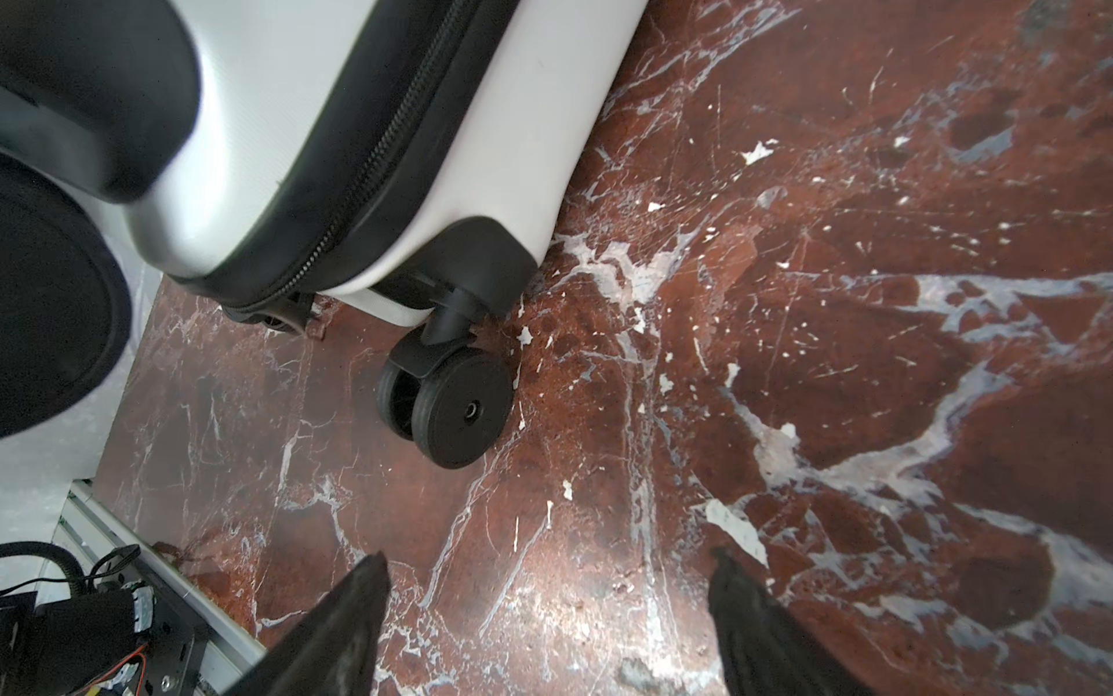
**Question:** Width across the black wheel seen at (x=465, y=397), please. I need it in centimetres. Round it. Write numbers in words.
**Answer:** Six centimetres

**Question:** Which one is deeper in the image, the zipper or the black wheel seen at (x=465, y=397)?
**Answer:** The black wheel

**Question:** How far do you reckon the zipper seen at (x=377, y=167) is from the black wheel seen at (x=465, y=397)? I need it in centimetres. Round it. Write numbers in words.
**Answer:** Ten centimetres

